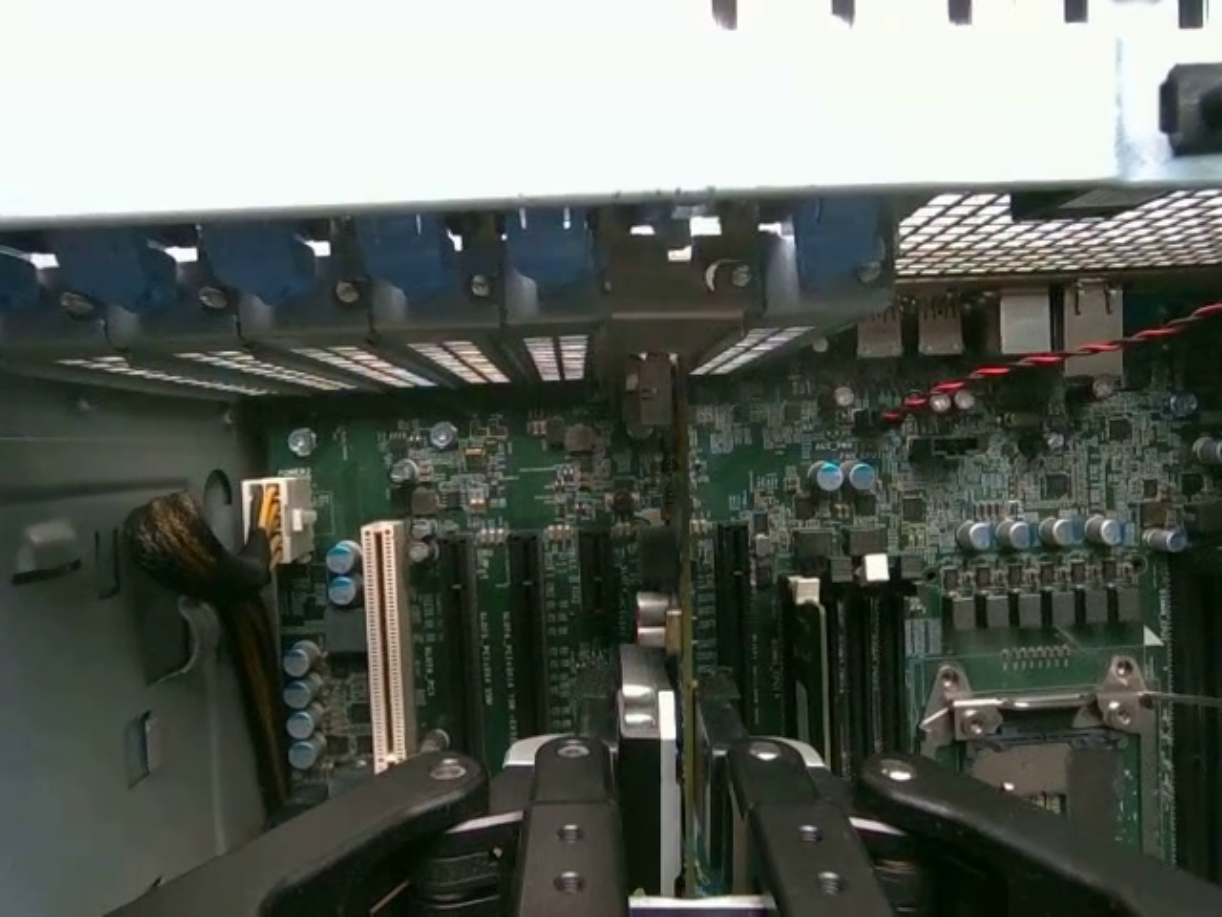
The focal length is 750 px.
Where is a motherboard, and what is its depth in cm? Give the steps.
Position in the image: (927, 562)
Endpoints: (315, 528), (1169, 589)
Size in pixels = sqrt((1169 - 315)^2 + (589 - 528)^2) = 856 px
True size: about 26.5 cm
Distance from the camera = focal length * true size / size in pixels = 750 * 26.5 / 856 = 23.2 cm
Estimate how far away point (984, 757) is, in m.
0.23
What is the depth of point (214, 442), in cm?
20.4
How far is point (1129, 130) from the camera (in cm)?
7.8
